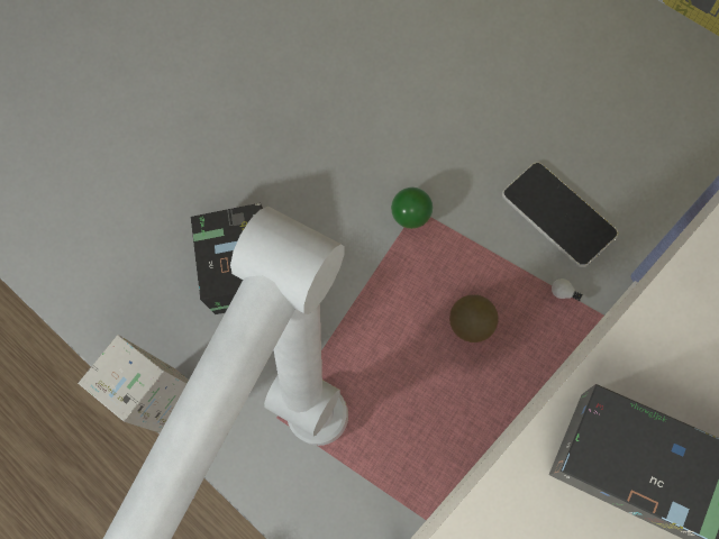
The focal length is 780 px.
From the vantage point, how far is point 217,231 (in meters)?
1.021

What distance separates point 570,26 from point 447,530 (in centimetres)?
95.6

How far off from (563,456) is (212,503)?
4.695 feet

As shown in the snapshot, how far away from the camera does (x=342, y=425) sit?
979mm

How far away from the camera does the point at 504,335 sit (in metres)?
1.032

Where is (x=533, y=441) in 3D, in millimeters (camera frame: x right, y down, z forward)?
(88, 88, 398)

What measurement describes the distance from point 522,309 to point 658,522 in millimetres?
683

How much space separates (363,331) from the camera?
41.22 inches

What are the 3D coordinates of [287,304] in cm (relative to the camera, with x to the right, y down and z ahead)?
(-5.3, 2.6, 56.5)

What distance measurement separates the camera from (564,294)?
102.1cm

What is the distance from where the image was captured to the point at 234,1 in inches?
48.17

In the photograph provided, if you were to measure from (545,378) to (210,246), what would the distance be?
46.8 centimetres

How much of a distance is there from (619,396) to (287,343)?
35.2cm

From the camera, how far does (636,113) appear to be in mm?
1114

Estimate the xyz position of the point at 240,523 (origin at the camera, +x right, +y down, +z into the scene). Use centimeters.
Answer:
(-25.5, 54.6, 165.7)

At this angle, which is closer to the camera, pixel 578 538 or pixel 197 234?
pixel 578 538

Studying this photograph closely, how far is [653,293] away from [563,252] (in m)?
0.651

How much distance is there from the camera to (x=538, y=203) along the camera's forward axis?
107.6 centimetres

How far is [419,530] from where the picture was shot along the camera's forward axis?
0.962m
